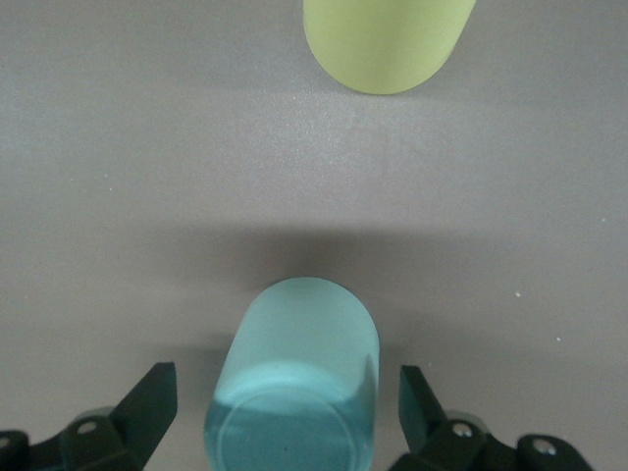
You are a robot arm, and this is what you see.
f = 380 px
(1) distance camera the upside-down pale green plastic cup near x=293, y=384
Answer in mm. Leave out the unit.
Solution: 116
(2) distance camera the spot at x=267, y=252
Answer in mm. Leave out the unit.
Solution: 196
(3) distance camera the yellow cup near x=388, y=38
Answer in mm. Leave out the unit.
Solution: 137
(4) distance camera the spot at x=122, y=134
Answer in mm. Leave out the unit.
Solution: 194
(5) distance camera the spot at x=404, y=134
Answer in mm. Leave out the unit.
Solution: 187
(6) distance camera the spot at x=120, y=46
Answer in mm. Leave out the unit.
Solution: 189
